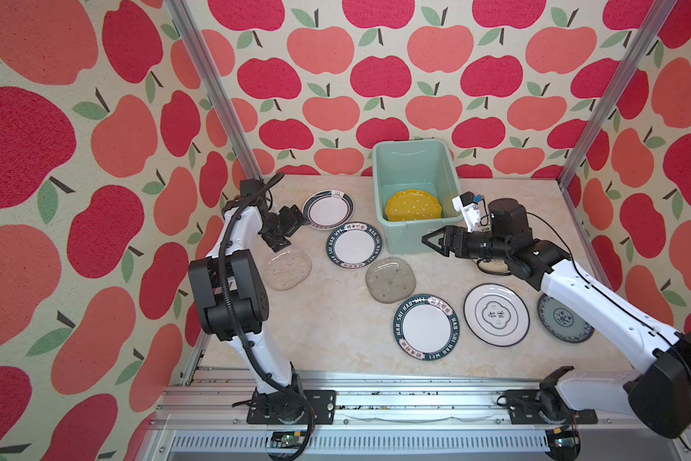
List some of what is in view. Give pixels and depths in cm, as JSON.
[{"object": "large green rim lettered plate", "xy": [426, 327], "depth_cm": 87.1}, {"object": "yellow polka dot plate", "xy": [405, 205], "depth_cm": 114.1}, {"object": "white plate black line pattern", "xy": [496, 314], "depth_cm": 89.5}, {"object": "grey clear glass plate", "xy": [389, 279], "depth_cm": 97.4}]
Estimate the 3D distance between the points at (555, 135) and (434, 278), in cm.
66.0
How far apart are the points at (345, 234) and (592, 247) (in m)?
0.847
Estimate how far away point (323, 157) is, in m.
1.200
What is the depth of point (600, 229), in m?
1.052
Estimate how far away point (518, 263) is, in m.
0.576
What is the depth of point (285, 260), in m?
1.010
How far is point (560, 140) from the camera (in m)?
1.148
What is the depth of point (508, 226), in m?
0.597
